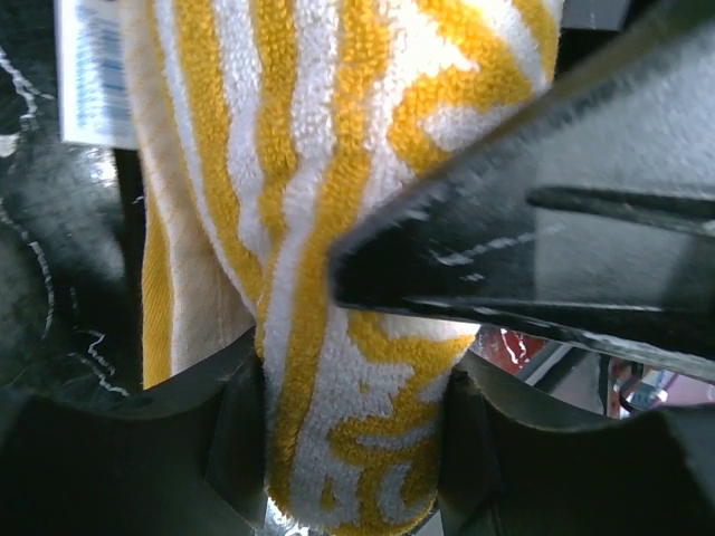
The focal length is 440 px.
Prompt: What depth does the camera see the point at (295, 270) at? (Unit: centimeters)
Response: Roughly 8.2cm

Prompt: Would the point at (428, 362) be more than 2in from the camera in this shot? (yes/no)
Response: Yes

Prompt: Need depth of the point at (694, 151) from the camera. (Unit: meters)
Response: Roughly 0.057m

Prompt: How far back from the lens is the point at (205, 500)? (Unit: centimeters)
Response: Roughly 8.2cm

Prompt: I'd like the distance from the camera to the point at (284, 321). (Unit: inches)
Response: Roughly 3.4in

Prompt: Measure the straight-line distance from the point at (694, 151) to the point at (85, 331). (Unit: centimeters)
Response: Roughly 14.1cm

